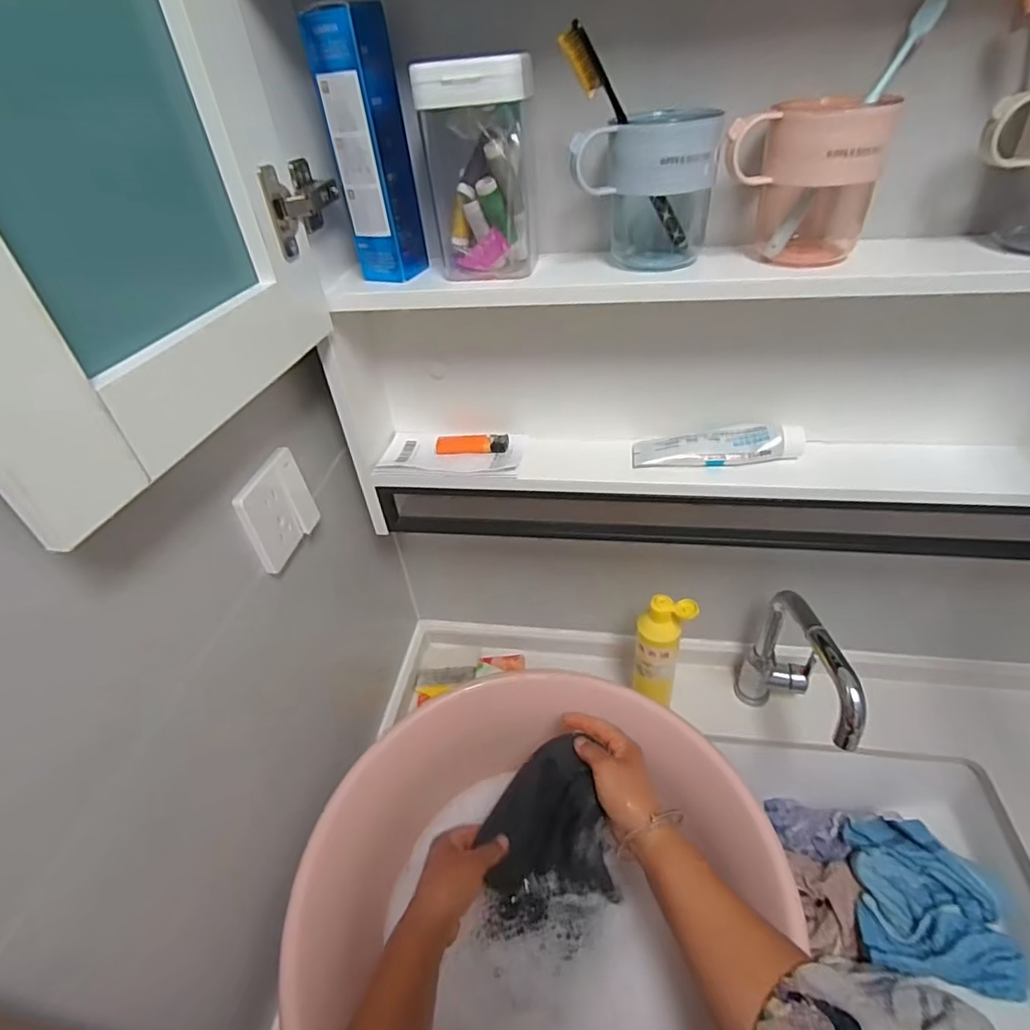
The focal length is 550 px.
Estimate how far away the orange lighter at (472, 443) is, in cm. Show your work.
Edge pixels: (435, 446), (509, 443)
Physical span parallel to the image plane ≈ 8.3 cm
Span in pixels = sqrt((509 - 435)^2 + (446 - 443)^2) = 74 px
Depth = focal length * physical span / span in pixels = 550 * 8.3 / 74 = 61.7 cm
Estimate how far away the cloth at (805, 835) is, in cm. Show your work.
Edge pixels: (763, 804), (844, 822)
Physical span parallel to the image plane ≈ 11.1 cm
Span in pixels = sqrt((844 - 763)^2 + (822 - 804)^2) = 83 px
Depth = focal length * physical span / span in pixels = 550 * 11.1 / 83 = 73.6 cm
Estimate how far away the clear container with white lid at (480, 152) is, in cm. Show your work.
Edge pixels: (470, 56), (490, 280)
Physical span parallel to the image plane ≈ 18.1 cm
Span in pixels = sqrt((490 - 470)^2 + (280 - 56)^2) = 225 px
Depth = focal length * physical span / span in pixels = 550 * 18.1 / 225 = 44.2 cm
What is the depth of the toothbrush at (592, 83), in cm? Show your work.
Edge pixels: (567, 29), (679, 251)
Physical span parallel to the image plane ≈ 18.9 cm
Span in pixels = sqrt((679 - 567)^2 + (251 - 29)^2) = 249 px
Depth = focal length * physical span / span in pixels = 550 * 18.9 / 249 = 41.7 cm
